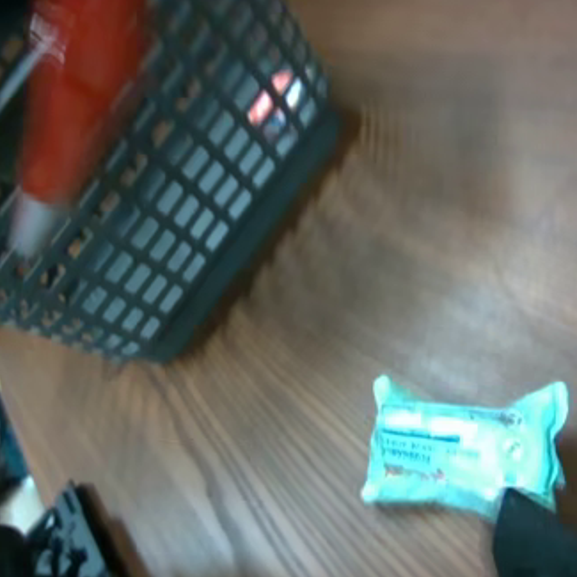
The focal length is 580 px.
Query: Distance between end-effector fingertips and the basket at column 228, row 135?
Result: 436 mm
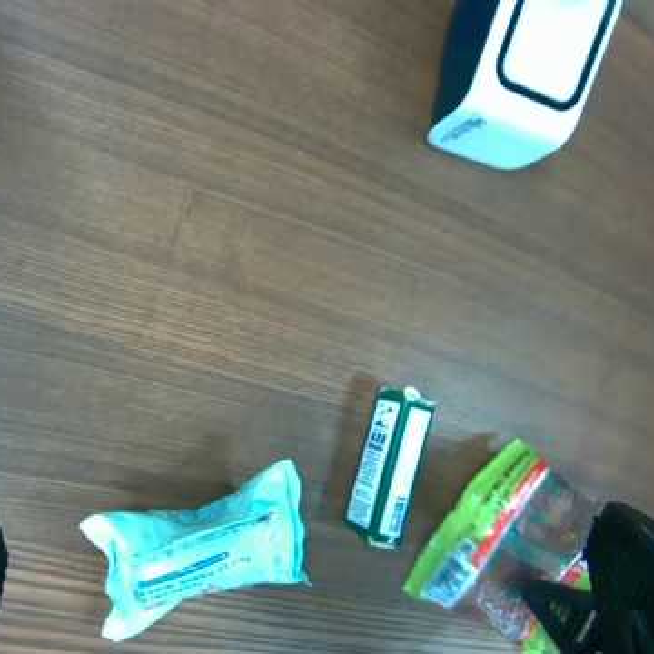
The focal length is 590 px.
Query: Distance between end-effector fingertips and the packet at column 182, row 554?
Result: 238 mm
